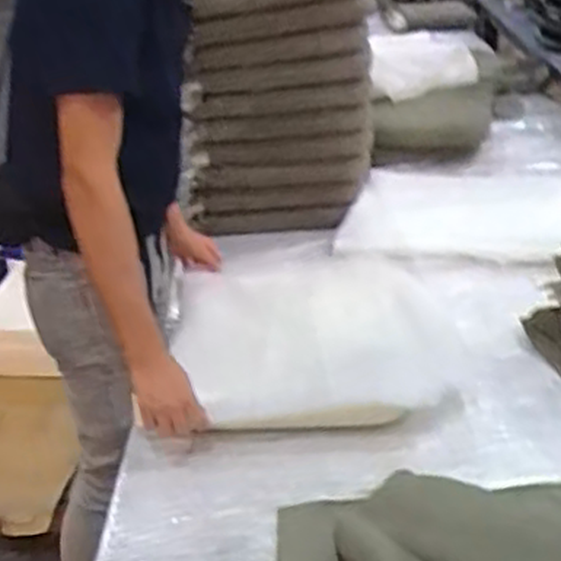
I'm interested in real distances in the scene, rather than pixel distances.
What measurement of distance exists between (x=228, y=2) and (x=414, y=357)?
0.81 m

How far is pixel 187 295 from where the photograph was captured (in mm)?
1687

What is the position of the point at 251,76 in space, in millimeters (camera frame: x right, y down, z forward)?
(-67, -464, 1873)

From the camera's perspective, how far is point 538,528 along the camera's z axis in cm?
106.2

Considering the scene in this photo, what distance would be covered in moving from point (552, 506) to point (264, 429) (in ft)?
1.45

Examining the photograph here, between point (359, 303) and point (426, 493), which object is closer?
point (426, 493)

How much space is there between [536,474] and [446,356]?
0.32m

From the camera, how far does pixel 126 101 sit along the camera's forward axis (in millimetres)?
1057

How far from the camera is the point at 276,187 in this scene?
2.02 metres

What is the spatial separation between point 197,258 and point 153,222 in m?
0.53

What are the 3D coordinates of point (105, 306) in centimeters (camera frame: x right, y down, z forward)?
(-27.3, 4.1, 126.7)

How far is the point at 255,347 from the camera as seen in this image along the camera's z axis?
155.1 cm

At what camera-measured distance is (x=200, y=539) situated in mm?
1103

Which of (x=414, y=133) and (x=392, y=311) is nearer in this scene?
(x=392, y=311)

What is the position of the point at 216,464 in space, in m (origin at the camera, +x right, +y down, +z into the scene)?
(-0.099, 0.283, 1.251)

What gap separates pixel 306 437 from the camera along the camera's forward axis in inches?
50.70

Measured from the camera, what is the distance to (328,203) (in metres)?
2.03

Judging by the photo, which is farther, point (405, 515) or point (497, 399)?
point (497, 399)

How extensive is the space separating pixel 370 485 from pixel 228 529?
221 millimetres

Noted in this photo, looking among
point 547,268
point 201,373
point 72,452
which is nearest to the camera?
point 201,373

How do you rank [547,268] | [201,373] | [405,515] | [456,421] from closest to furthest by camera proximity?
1. [405,515]
2. [456,421]
3. [201,373]
4. [547,268]

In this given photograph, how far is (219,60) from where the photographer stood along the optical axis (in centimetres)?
181.6

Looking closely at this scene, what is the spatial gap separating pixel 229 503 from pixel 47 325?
17.71 inches
